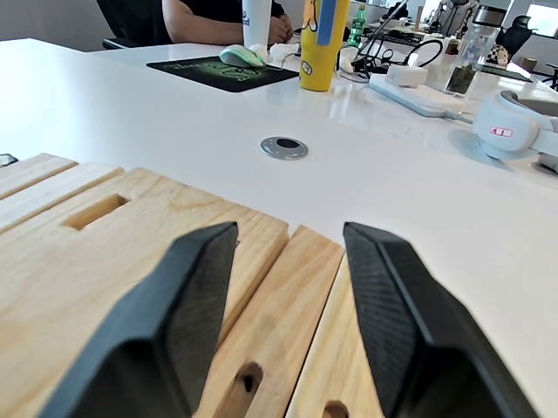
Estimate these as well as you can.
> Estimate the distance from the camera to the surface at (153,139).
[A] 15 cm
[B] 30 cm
B
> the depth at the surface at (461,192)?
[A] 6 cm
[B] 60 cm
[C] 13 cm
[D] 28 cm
D
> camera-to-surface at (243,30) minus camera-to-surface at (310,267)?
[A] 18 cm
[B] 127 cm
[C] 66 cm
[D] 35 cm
C
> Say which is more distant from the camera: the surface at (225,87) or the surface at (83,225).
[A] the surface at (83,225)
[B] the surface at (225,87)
B
